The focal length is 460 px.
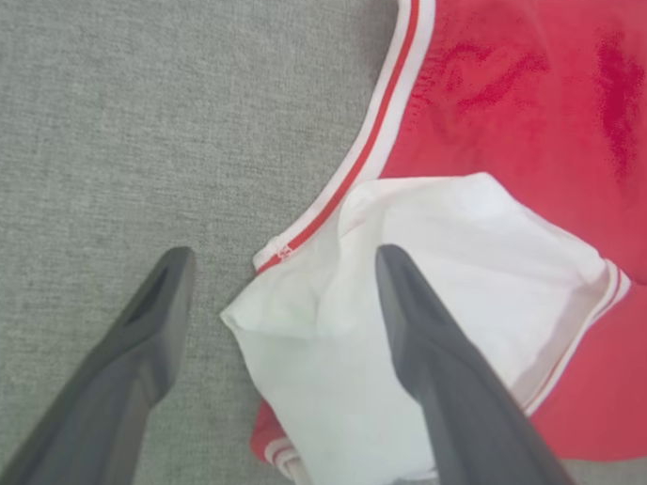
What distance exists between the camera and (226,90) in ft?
0.585

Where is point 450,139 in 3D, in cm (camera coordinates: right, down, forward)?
(5.4, -4.5, 20.0)

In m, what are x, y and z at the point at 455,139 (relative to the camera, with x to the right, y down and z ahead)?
(0.057, -0.045, 0.200)

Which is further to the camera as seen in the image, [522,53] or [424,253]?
[522,53]

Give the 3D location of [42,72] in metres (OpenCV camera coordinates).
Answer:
(-0.100, -0.061, 0.157)

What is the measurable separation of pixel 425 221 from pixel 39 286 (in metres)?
0.126

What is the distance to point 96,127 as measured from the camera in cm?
15.8

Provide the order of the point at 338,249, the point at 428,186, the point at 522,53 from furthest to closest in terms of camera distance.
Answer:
1. the point at 522,53
2. the point at 428,186
3. the point at 338,249

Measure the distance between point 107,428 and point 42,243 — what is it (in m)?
0.103

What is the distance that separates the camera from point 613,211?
0.765ft

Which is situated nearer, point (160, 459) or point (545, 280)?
point (160, 459)

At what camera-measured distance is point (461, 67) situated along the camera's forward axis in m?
0.193

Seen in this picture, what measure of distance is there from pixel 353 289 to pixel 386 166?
0.237 feet

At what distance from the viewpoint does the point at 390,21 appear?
0.216 meters

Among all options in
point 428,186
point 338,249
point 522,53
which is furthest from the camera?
point 522,53

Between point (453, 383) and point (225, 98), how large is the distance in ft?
0.470

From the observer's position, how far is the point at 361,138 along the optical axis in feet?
0.628

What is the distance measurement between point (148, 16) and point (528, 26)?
6.10 inches

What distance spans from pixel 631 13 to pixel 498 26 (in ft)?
0.361

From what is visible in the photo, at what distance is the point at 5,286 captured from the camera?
0.458 feet

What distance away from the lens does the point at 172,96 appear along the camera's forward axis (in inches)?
6.70

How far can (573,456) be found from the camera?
0.203m

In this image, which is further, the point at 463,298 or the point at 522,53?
the point at 522,53
